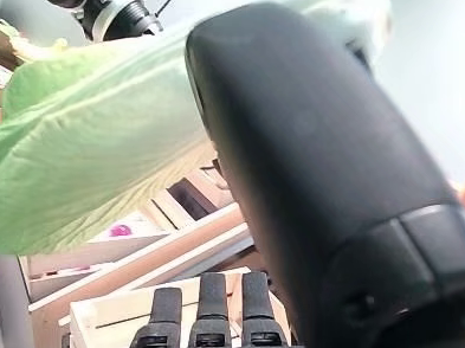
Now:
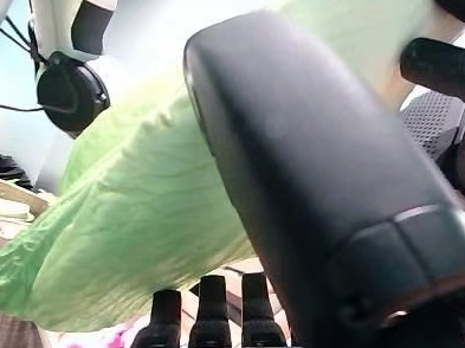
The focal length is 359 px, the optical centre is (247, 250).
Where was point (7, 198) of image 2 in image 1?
out of view
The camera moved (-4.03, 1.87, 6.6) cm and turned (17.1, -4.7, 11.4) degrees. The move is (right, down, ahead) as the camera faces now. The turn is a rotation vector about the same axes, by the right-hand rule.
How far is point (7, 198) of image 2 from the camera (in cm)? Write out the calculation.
Match in image 1: out of view, so can't triangulate
Depth ~ 157.1 cm
